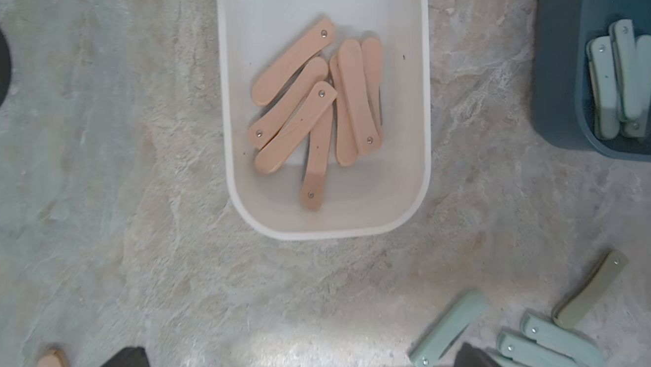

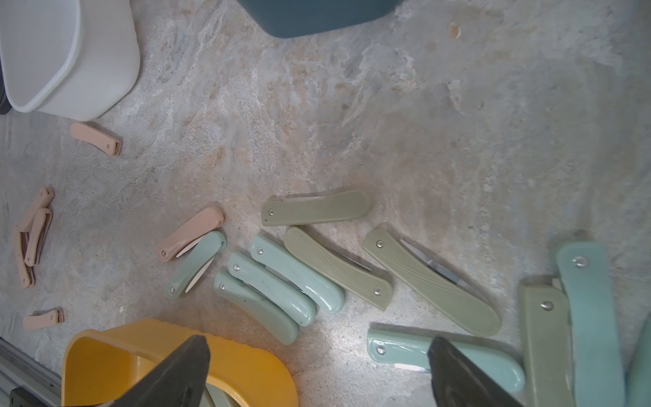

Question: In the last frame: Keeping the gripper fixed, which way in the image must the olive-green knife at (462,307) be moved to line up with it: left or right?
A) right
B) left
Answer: B)

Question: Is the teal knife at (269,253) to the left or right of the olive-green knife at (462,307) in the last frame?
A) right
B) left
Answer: B)

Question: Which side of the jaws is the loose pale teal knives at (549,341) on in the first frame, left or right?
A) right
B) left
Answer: A)

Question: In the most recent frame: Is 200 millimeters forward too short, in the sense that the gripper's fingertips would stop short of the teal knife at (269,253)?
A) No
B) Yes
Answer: A)

